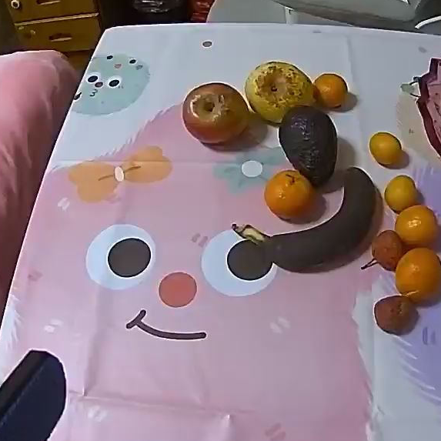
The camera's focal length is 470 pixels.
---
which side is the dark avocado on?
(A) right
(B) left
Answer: A
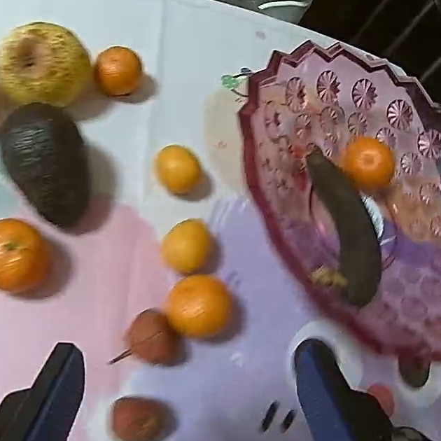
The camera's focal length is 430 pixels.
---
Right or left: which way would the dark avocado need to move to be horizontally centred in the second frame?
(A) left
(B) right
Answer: B
